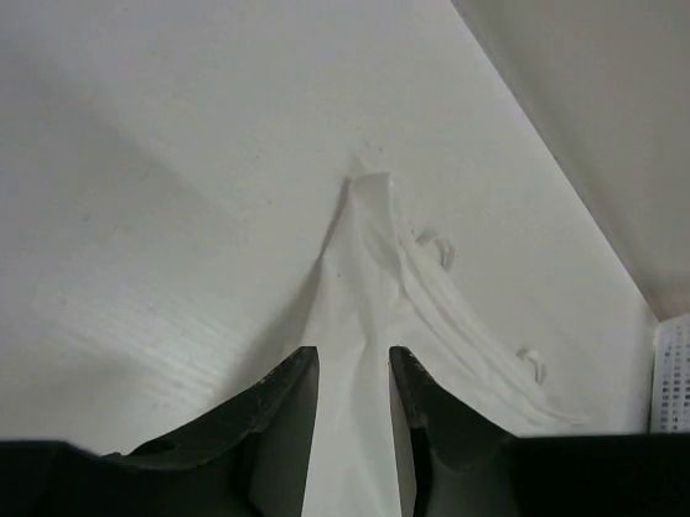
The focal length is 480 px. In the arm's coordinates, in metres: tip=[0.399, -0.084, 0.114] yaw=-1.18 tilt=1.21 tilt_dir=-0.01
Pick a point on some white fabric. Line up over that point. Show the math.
White fabric: at (388, 296)
Where the gripper would land: (197, 365)
Gap right in the image ≈ 0.125 m
Gap up in the image ≈ 0.047 m
Image right, in the arm's axes = (cos(yaw), sin(yaw)) = (cos(-1.18), sin(-1.18)) = (0.381, -0.925)
Image up, in the arm's axes = (-sin(yaw), cos(yaw)) = (0.925, 0.381)
Move = gap right × image right + gap up × image up = 0.125 × (0.381, -0.925) + 0.047 × (0.925, 0.381) = (0.091, -0.098) m
Target = tip + move = (0.399, -0.084) + (0.091, -0.098) = (0.490, -0.182) m
Distance to move = √(0.091² + (-0.098)²) = 0.134 m
Lined up already (within 0.02 m)? 0.134 ≥ 0.02, so no
